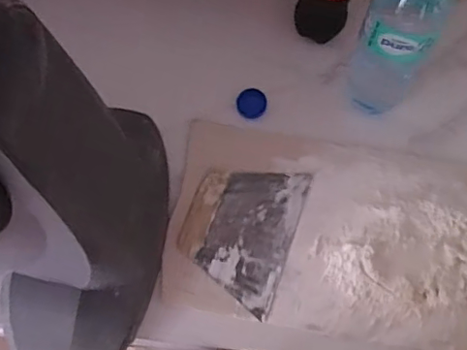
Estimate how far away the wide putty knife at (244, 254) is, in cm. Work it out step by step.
Opposite edges: (307, 173), (259, 321)
Physical span parallel to the image plane ~ 15.2 cm
Span in pixels = sqrt((307 - 259)**2 + (321 - 173)**2) = 156 px
Focal length ~ 550 px
Depth = focal length * physical span / span in pixels = 550 * 15.2 / 156 = 53.6 cm
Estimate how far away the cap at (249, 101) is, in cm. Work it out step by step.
Opposite edges: (235, 103), (267, 103)
Physical span parallel to the image plane ~ 3.4 cm
Span in pixels = 267 - 235 = 32 px
Depth = focal length * physical span / span in pixels = 550 * 3.4 / 32 = 58.4 cm
